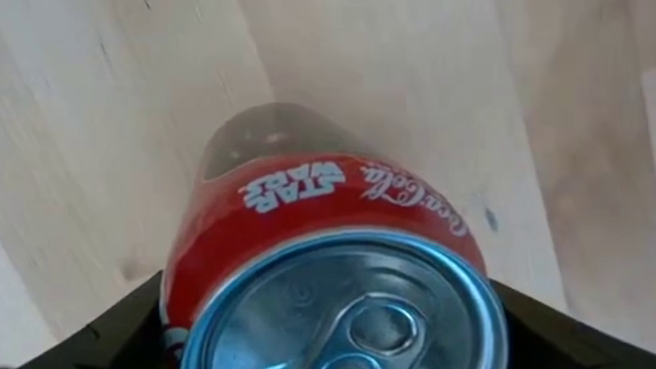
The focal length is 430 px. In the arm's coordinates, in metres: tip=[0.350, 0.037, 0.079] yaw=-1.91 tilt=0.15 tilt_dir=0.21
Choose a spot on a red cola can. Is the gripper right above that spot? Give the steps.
Red cola can: pixel (333, 312)
Where the gripper would land: (317, 290)
Error right in the picture ≈ 0.002 m
Error up in the picture ≈ 0.008 m (measured in the arm's xy plane; from this camera angle, the point appears below the landing spot)
Picture right, in the arm's axes = (cos(yaw), sin(yaw)) = (cos(-1.91), sin(-1.91)) = (-0.333, -0.943)
Picture up, in the arm's axes = (-sin(yaw), cos(yaw)) = (0.943, -0.333)
Move = error right × picture right + error up × picture up = 0.002 × (-0.333, -0.943) + 0.008 × (0.943, -0.333) = (0.007, -0.005) m
Goal = tip + move = (0.350, 0.037) + (0.007, -0.005) = (0.357, 0.032) m
Distance to move = √(0.007² + (-0.005)²) = 0.009 m
Lined up (within 0.02 m)? 0.009 < 0.02, so yes
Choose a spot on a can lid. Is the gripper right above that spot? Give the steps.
Can lid: pixel (345, 357)
Where the gripper would land: (317, 290)
Error right in the picture ≈ 0.005 m
Error up in the picture ≈ 0.000 m
Picture right, in the arm's axes = (cos(yaw), sin(yaw)) = (cos(-1.91), sin(-1.91)) = (-0.333, -0.943)
Picture up, in the arm's axes = (-sin(yaw), cos(yaw)) = (0.943, -0.333)
Move = error right × picture right + error up × picture up = 0.005 × (-0.333, -0.943) + 0.000 × (0.943, -0.333) = (-0.002, -0.005) m
Goal = tip + move = (0.350, 0.037) + (-0.002, -0.005) = (0.348, 0.032) m
Distance to move = √((-0.002)² + (-0.005)²) = 0.005 m
Lined up (within 0.02 m)? 0.005 < 0.02, so yes
